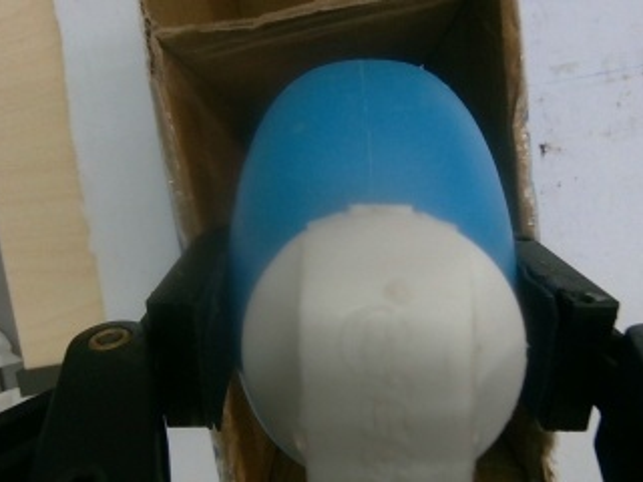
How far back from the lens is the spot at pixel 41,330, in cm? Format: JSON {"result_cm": 32.8}
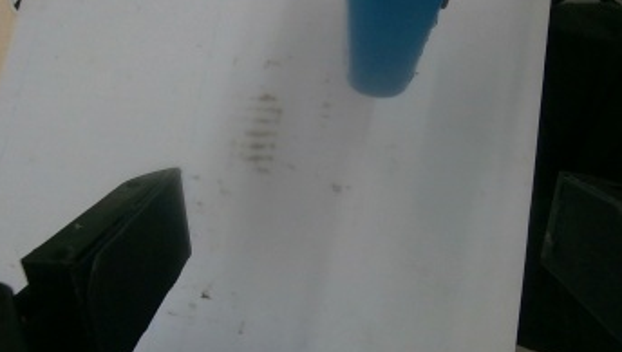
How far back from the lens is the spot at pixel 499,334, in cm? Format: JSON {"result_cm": 30.8}
